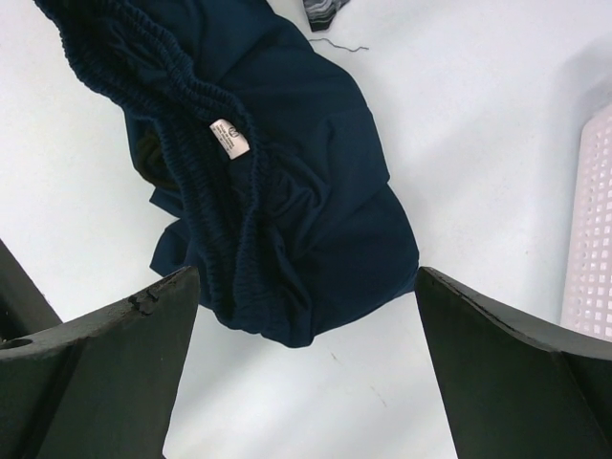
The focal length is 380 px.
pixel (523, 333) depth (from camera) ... 3 in
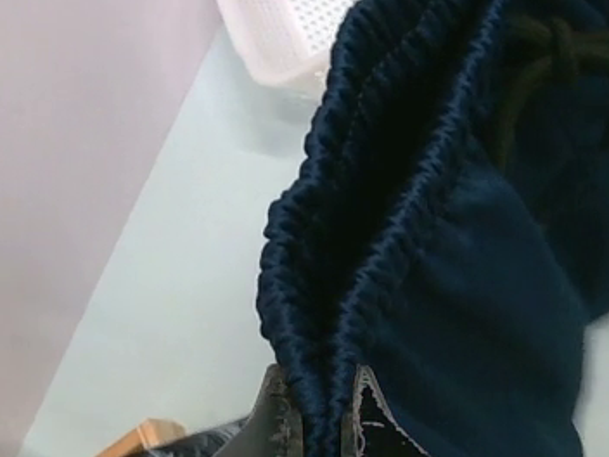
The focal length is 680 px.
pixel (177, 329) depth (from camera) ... 27 in
